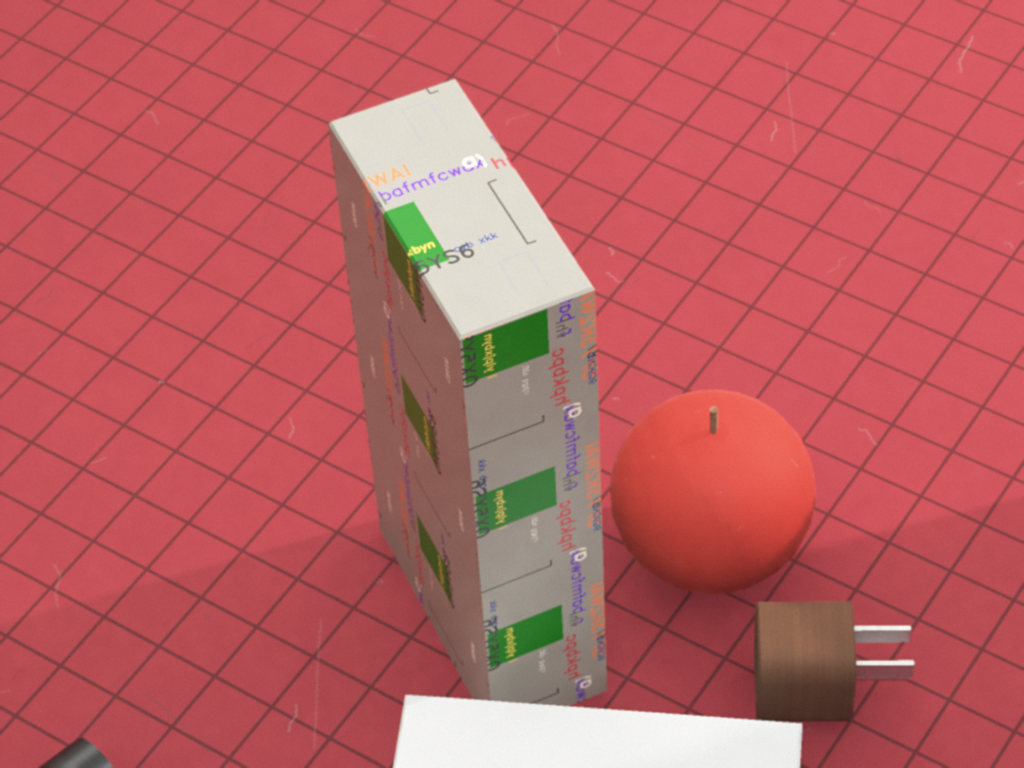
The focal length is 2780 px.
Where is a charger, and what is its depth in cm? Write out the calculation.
Position in the image: (816, 660)
Edges: (754, 662), (914, 662)
Size in pixels = 914 - 754 = 160 px
Physical size ≈ 4.8 cm
Distance = focal length * physical size / size in pixels = 2780 * 4.8 / 160 = 83.4 cm
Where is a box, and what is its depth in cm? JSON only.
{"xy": [476, 396], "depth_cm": 72.5}
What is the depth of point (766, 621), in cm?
82.9
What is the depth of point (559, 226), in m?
0.984
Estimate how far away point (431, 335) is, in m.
0.734
